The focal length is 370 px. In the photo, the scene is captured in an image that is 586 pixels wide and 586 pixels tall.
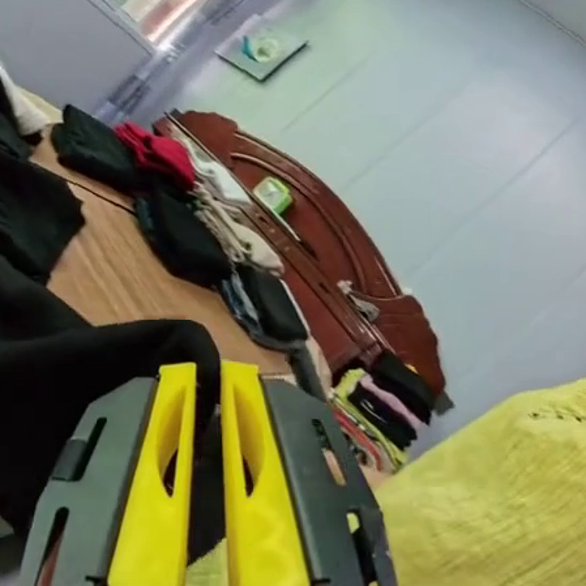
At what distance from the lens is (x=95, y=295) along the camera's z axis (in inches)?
28.31

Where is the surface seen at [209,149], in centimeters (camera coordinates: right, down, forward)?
(-59.8, -113.9, 277.6)

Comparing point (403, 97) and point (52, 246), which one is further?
point (403, 97)

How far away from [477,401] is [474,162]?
1492 mm

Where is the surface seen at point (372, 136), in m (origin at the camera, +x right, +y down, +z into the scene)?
(0.586, -1.099, 2.536)

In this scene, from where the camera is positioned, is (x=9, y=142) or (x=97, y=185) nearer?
(x=9, y=142)

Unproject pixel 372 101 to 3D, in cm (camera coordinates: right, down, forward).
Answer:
(62.3, -139.7, 257.0)

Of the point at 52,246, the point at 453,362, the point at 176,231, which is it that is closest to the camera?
the point at 52,246

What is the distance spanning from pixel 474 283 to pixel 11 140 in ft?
7.788

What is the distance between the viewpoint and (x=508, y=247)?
85.74 inches

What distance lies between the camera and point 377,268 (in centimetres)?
227.6

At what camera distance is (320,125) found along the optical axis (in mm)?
2672

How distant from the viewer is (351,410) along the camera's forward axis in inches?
62.39

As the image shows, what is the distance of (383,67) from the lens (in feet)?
8.461

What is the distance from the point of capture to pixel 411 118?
246.4 centimetres

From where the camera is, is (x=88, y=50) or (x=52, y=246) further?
(x=88, y=50)

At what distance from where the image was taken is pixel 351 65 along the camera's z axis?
2664 millimetres

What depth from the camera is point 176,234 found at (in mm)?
1241

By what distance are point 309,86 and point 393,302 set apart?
5.889 ft

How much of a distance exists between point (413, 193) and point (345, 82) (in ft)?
3.386

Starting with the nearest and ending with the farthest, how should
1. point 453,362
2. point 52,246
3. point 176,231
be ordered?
point 52,246 → point 176,231 → point 453,362

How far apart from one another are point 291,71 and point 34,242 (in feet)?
9.388

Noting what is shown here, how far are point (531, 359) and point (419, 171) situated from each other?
134.6 centimetres
